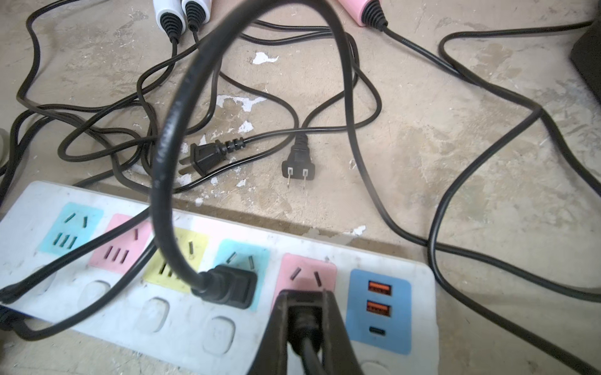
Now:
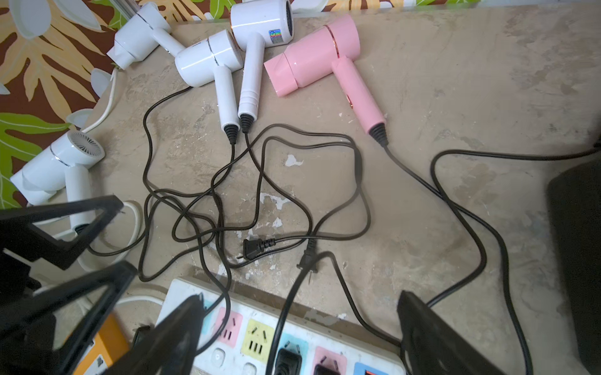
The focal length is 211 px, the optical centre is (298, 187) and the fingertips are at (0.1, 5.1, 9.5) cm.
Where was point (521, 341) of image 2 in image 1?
out of view
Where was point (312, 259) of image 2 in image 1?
[304, 157]
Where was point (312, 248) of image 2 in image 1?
[303, 143]
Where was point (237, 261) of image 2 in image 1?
[182, 183]
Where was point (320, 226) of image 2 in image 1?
[311, 121]
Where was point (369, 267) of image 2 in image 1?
[387, 161]
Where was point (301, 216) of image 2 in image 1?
[282, 115]
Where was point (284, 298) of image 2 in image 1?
[261, 217]
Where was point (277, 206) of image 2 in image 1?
[244, 108]
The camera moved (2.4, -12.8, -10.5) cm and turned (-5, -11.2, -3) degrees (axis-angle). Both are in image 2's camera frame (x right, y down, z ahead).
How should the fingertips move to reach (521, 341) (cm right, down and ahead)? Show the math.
Same point in image 1: out of view, so can't triangulate
Depth ≈ 21.0 cm
Right of the camera ≈ 22.2 cm
Down from the camera ≈ 14.4 cm
From the fingertips = (right, down, depth) − fingertips = (22.2, 14.4, 21.0) − (0.1, 5.1, 9.5) = (22.1, 9.3, 11.5) cm
Between the fingers? no
